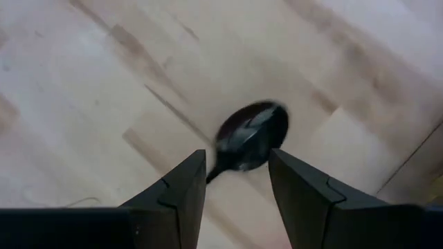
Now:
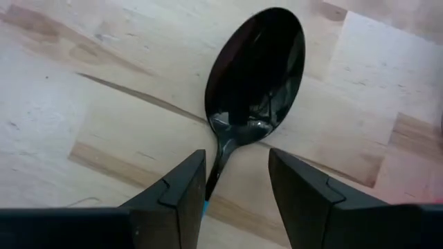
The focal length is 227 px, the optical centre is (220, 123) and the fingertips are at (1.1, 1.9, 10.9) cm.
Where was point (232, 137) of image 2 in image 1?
[227, 156]
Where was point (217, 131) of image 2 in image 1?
[218, 151]
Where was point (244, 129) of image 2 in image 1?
[237, 151]
